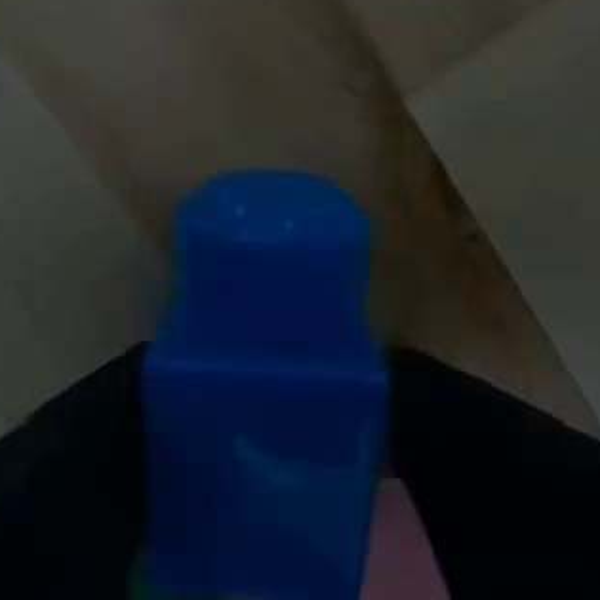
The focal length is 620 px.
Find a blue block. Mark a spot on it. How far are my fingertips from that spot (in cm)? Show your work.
Where the fingertips would meet: pixel (284, 368), depth ≈ 10.9 cm
Blue block: pixel (265, 391), depth ≈ 8.7 cm
Ahead = object depth - fingertip depth = 8.7 - 10.9 = -2.2 cm
Right of the fingertips ≈ -0.5 cm
Down from the fingertips ≈ 0.0 cm
Distance = √(ahead² + right² + down²) = √((-2.2)² + (-0.5)² + 0.0²) = 2.3 cm
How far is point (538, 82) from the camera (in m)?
0.094
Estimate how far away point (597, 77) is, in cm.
9.3
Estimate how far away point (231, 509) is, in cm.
9.2
